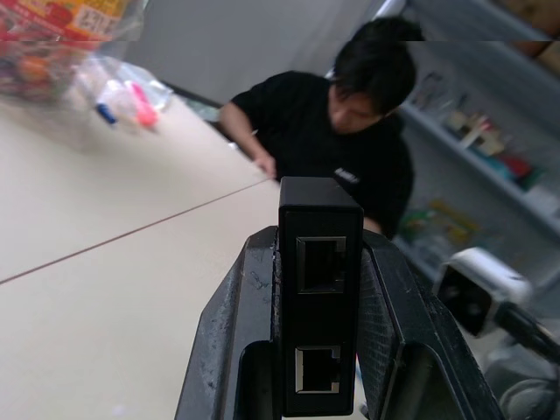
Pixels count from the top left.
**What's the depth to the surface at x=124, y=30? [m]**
0.378 metres

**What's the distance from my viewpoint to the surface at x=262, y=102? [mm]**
1018 millimetres

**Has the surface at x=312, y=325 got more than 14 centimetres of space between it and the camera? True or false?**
False

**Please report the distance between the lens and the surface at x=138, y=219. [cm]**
34.6 centimetres

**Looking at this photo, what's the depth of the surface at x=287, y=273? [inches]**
3.2 inches

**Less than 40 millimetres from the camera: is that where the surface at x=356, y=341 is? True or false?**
False

